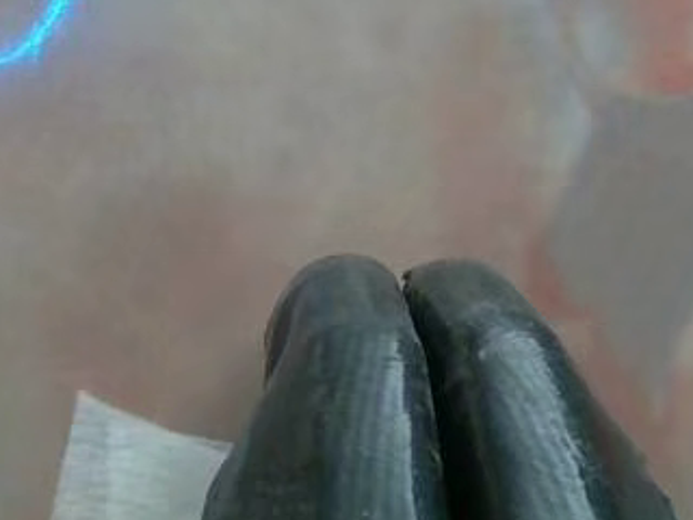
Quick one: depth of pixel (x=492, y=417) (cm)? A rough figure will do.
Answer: Its depth is about 7 centimeters.
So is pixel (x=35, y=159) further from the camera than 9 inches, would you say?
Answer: no
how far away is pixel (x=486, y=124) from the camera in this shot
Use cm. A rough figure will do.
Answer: The depth is 14 centimeters.
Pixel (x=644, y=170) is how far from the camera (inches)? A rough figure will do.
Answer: Depth: 6 inches.
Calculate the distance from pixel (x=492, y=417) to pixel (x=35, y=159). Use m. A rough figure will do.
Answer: That's roughly 0.08 meters.
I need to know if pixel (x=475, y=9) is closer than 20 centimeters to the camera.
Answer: yes
